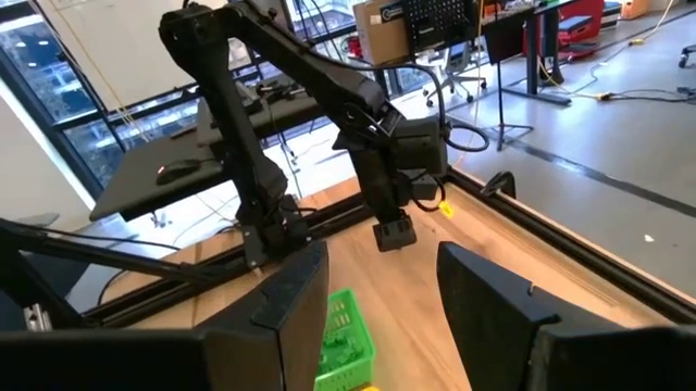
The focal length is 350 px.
(1) what's the forward distance to the green basket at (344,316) from the fingertips along the approach axis
Solution: ~0.291 meters
(2) Could you tell me the side and height adjustment to line the gripper up with the green basket?
Solution: left: 0.026 meters / down: 0.264 meters
